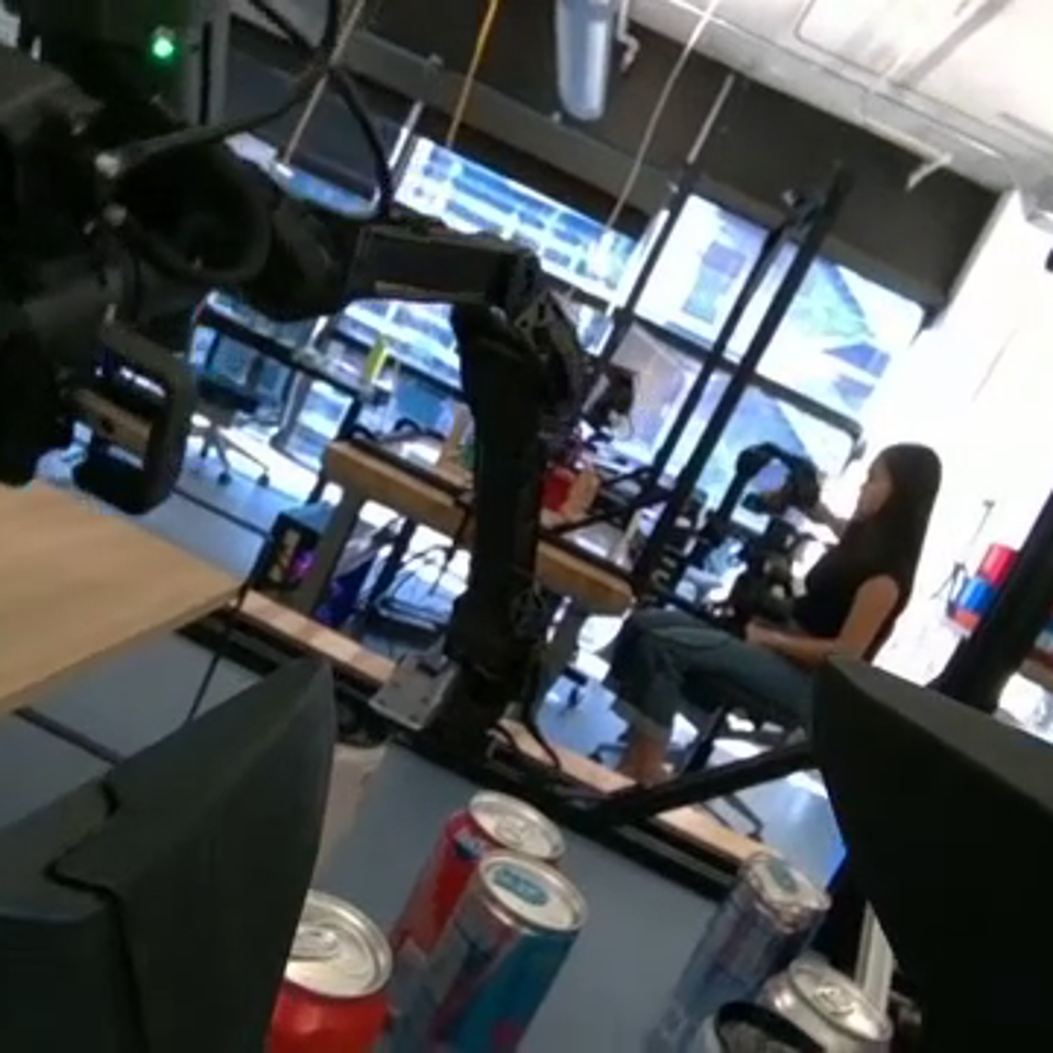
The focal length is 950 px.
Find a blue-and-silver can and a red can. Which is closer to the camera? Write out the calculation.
Blue-and-silver can: at (773, 911), depth ~ 54.8 cm
Red can: at (492, 823), depth ~ 48.9 cm
Compare the depths: 48.9 < 54.8
Closer: red can
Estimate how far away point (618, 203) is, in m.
4.76
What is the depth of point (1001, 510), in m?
4.65
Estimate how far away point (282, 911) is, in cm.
8.8
